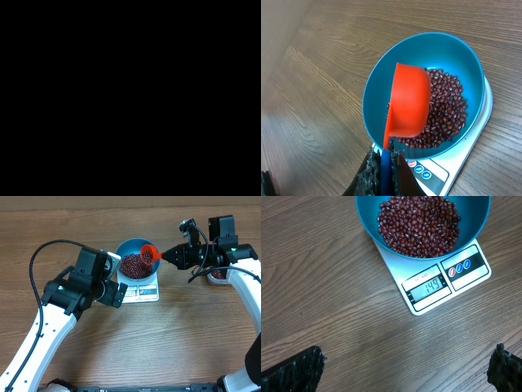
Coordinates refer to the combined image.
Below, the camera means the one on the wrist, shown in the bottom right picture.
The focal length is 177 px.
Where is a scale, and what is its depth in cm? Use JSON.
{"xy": [473, 270], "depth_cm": 29.5}
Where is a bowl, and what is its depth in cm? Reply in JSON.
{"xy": [480, 212], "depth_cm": 23.0}
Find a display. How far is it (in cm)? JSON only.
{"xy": [426, 285], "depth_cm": 29.0}
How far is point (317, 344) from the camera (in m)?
0.297
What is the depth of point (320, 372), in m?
0.094
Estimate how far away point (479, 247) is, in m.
0.296
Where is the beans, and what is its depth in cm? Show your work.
Pixel: (417, 223)
Edge pixels: (378, 227), (457, 227)
Size in pixels = 457 - 378 = 79 px
Real size ≈ 12.1 cm
Depth = focal length * real size / size in pixels = 177 * 12.1 / 79 = 27.1 cm
